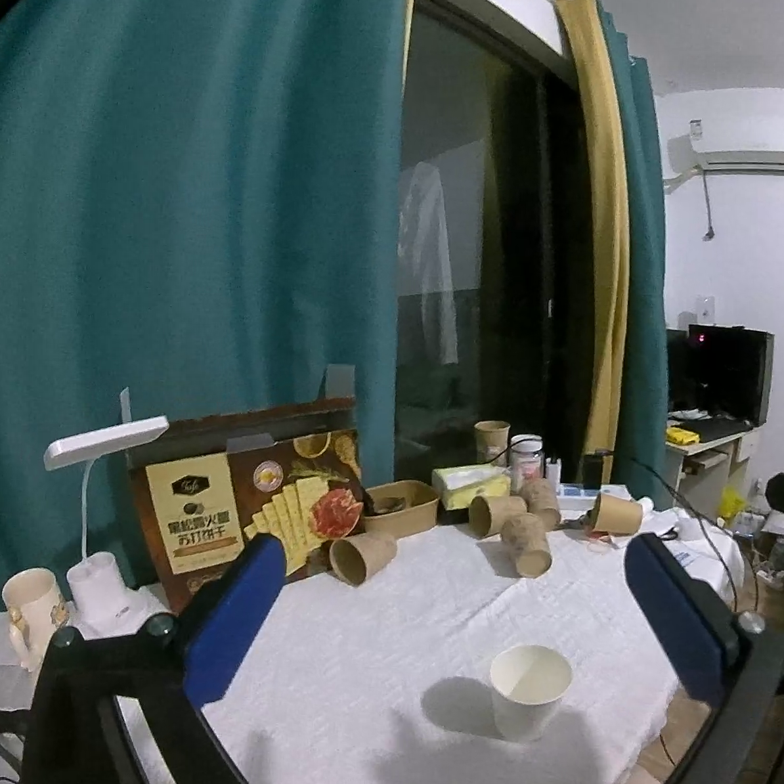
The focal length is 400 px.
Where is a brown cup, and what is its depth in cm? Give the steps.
Pixel: (525, 541)
Edge pixels: (508, 552), (546, 539)
Size in pixels = √((546 - 508)² + (552 - 539)²) = 40 px
Actual size ≈ 5.9 cm
Distance from the camera = focal length × actual size / size in pixels = 400 × 5.9 / 40 = 59.0 cm
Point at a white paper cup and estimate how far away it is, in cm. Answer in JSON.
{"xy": [529, 675], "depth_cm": 31.4}
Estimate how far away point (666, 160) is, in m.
1.824
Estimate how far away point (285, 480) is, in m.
0.508
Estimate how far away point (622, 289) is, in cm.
111.5
